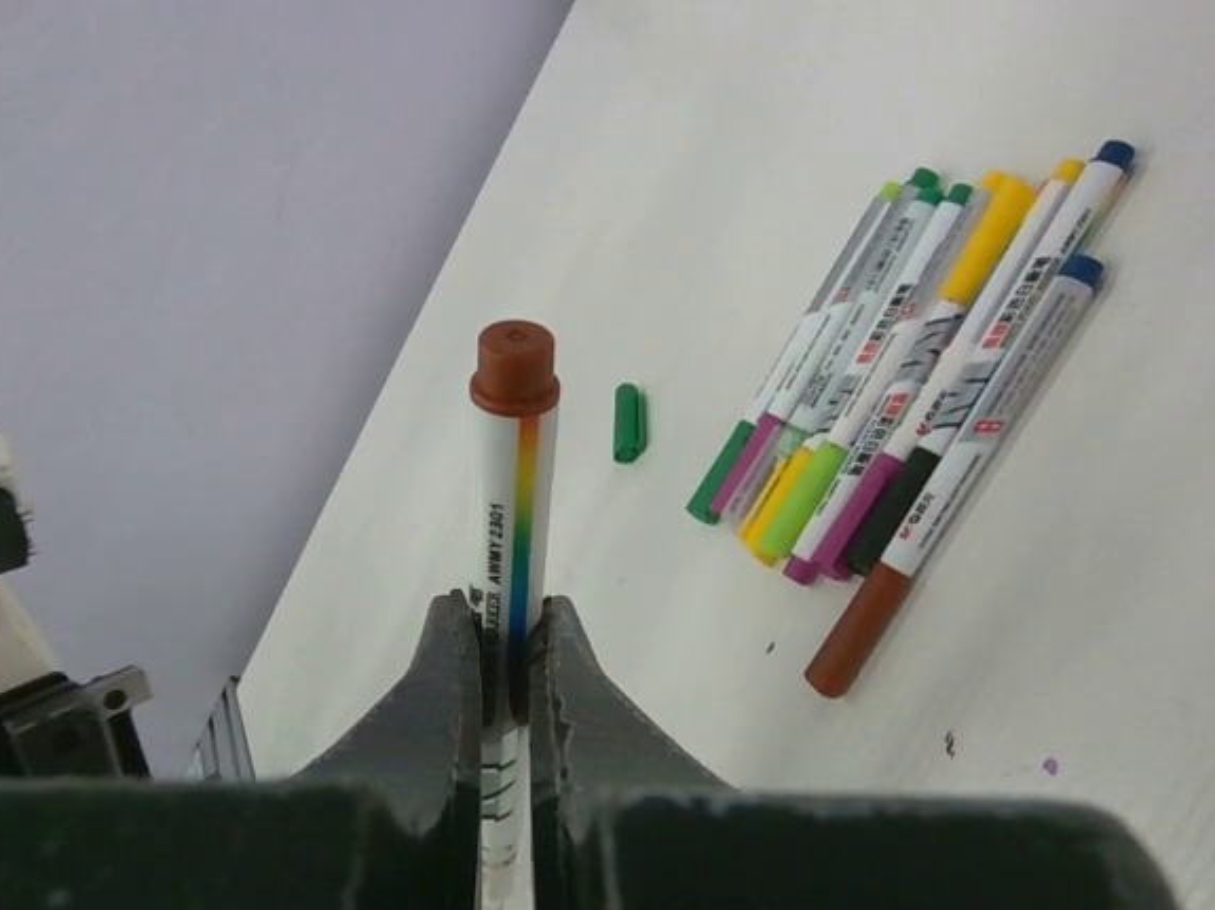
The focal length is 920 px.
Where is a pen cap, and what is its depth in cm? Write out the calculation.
Position in the image: (1008, 205)
Edges: (956, 300), (1021, 180)
Span in the image = sqrt((1021 - 956)**2 + (300 - 180)**2) = 136 px
Physical span ~ 4.1 cm
Distance from the camera = focal length * physical span / span in the image = 920 * 4.1 / 136 = 27.7 cm
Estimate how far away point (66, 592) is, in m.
0.797
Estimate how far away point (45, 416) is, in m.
0.755
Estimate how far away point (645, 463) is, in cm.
40.8
